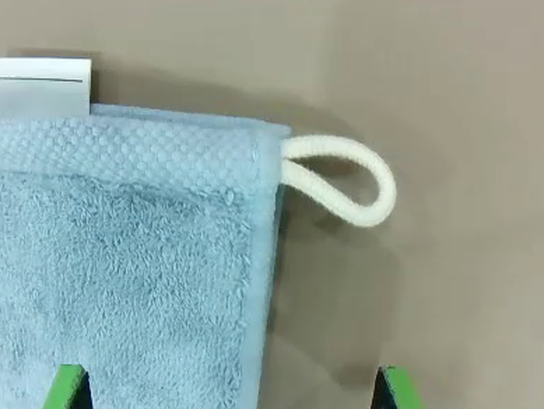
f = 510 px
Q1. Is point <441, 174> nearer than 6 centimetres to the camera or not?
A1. No

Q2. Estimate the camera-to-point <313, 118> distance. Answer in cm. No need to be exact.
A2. 13 centimetres

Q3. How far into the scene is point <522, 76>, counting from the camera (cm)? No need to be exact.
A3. 12 centimetres

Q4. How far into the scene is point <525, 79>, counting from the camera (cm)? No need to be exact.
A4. 12 centimetres

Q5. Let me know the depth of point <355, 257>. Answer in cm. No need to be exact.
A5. 14 centimetres

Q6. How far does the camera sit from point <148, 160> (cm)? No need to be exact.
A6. 13 centimetres

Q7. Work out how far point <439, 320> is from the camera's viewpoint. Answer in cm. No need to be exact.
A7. 14 centimetres

